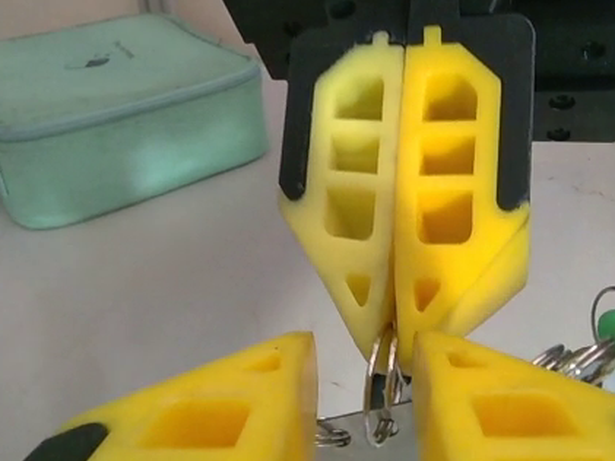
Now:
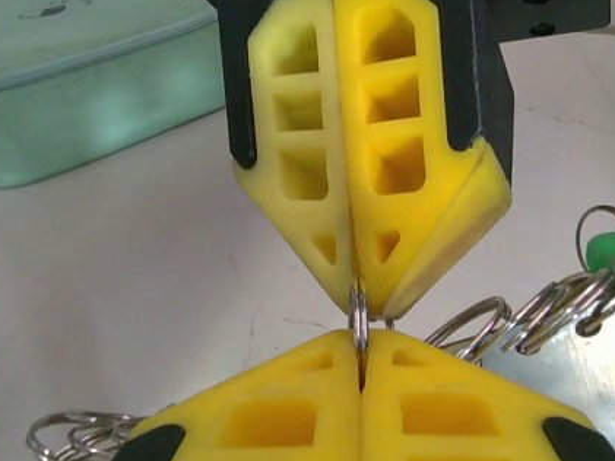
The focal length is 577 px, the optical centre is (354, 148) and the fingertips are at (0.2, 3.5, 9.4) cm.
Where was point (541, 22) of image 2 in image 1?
[558, 128]
